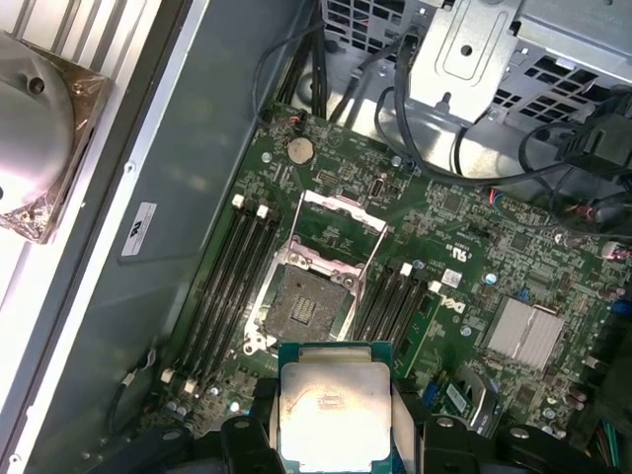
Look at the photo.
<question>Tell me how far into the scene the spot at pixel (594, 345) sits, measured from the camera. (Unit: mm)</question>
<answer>291</answer>
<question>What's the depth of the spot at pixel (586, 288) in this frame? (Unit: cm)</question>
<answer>29.2</answer>
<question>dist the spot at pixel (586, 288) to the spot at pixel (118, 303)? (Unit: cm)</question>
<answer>32.2</answer>
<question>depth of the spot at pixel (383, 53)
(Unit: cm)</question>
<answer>29.0</answer>
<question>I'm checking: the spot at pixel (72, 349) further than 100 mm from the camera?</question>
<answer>Yep.</answer>
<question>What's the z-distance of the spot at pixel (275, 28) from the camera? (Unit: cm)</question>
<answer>26.4</answer>
